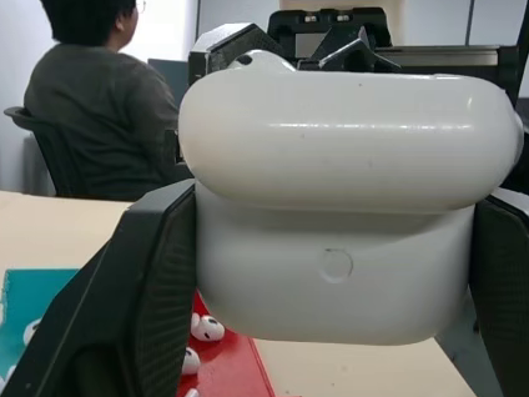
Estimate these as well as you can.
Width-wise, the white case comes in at 2.0 inches.
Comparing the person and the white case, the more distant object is the person.
